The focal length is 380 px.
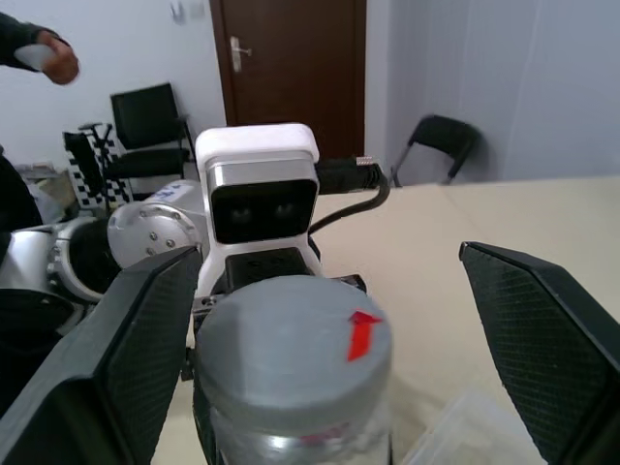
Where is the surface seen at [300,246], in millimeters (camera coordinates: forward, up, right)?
(177, -8, -1)

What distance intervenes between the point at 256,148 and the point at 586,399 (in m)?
0.12

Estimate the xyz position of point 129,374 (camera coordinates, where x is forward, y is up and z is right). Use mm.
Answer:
(61, -23, -28)

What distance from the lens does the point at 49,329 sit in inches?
11.08

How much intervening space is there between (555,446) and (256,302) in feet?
0.21

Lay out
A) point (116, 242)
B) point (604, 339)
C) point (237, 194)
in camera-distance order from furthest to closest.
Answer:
point (116, 242), point (237, 194), point (604, 339)

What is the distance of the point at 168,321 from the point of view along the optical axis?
0.251 ft

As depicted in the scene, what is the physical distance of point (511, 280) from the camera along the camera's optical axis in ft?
0.26

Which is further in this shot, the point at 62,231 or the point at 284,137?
the point at 62,231

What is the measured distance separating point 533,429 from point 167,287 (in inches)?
3.01

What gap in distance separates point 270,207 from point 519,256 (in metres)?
0.09

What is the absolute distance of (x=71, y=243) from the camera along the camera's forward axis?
0.27 meters

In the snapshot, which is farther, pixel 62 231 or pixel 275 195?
pixel 62 231

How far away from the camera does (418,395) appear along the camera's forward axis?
315 millimetres

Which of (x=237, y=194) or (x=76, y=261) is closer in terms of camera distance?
(x=237, y=194)

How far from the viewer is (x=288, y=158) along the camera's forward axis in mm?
146

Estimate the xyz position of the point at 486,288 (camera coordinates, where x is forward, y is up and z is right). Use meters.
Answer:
(0.090, -0.014, 0.043)

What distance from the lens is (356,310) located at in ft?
0.30

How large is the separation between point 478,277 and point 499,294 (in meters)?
0.01

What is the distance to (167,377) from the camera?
0.07 m

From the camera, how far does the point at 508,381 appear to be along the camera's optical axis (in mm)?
81

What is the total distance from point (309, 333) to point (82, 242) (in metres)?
0.24

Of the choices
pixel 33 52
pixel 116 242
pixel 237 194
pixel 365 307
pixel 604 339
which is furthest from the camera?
pixel 33 52
